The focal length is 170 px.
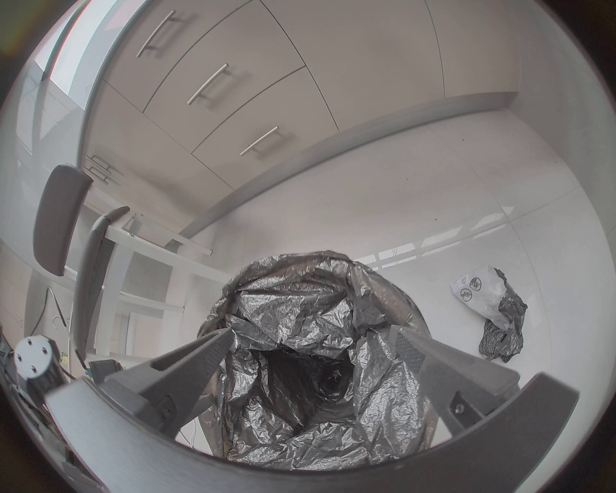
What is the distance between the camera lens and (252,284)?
0.141 m

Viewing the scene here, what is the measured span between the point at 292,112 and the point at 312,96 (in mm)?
73

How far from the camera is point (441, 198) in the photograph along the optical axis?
0.340 metres

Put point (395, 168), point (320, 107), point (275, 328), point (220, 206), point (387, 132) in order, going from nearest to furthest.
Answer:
point (275, 328) < point (320, 107) < point (395, 168) < point (387, 132) < point (220, 206)

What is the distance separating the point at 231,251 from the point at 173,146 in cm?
45.6

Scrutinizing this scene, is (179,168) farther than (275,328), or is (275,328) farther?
(179,168)

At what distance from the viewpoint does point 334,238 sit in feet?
1.465

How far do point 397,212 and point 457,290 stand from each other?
0.751 feet

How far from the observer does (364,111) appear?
1.304ft

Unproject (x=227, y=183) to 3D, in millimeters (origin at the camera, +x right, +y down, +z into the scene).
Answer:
(-321, -250, 598)

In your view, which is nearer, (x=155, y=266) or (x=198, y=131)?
(x=198, y=131)

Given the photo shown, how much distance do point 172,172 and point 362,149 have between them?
28.81 inches

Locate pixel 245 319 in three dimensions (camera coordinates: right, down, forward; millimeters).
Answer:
(-63, 73, 153)

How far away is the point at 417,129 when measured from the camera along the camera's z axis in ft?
1.497

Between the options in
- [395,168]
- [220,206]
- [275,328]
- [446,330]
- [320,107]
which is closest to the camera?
[275,328]

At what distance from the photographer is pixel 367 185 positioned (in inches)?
18.34

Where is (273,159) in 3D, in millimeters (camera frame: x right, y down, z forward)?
(-119, -304, 533)

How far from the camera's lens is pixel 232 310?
0.476 ft

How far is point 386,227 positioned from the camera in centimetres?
38.8

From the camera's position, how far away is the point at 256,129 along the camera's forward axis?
1.411 feet

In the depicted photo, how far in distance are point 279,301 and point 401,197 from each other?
1.368ft

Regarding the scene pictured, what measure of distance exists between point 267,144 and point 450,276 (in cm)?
61.3

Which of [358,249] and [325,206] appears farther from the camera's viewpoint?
[325,206]
